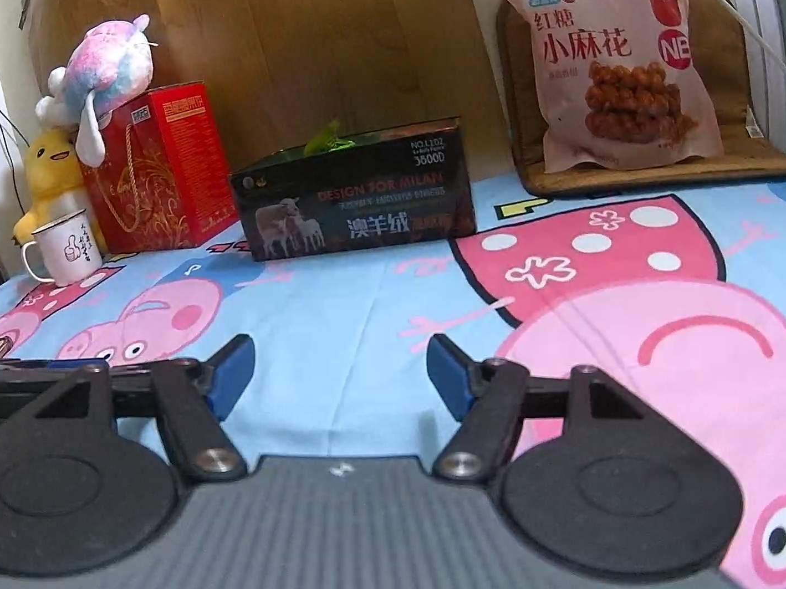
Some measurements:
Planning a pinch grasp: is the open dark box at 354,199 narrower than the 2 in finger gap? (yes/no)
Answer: No.
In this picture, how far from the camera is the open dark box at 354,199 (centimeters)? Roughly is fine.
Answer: Approximately 32 cm.
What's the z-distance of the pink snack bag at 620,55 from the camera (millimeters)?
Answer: Approximately 300 mm.
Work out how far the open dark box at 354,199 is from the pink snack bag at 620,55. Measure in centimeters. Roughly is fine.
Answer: Approximately 30 cm.
